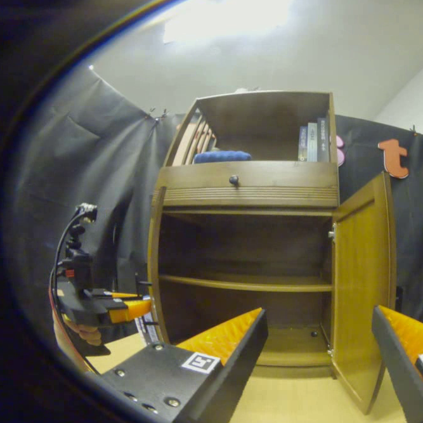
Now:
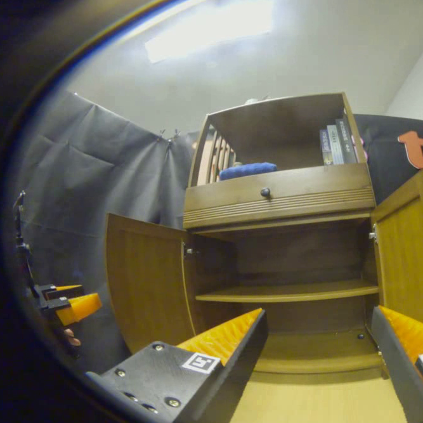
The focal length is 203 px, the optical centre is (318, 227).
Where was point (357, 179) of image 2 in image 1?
[325, 177]
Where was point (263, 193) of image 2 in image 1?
[232, 180]
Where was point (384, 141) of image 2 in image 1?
[364, 146]
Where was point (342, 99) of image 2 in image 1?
[329, 99]
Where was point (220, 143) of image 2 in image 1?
[203, 127]
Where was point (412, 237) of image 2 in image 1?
[364, 239]
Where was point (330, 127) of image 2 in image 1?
[311, 125]
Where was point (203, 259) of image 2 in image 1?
[168, 239]
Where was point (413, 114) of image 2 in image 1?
[400, 123]
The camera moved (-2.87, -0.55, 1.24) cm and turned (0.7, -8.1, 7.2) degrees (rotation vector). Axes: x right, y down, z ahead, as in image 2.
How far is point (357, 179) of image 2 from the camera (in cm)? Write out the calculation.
Match in image 1: (325, 177)
Lens distortion: too large to triangulate
Depth by eye ≈ 53.2 cm
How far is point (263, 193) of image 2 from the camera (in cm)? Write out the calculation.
Match in image 1: (232, 180)
Lens distortion: too large to triangulate
Depth by eye ≈ 50.6 cm
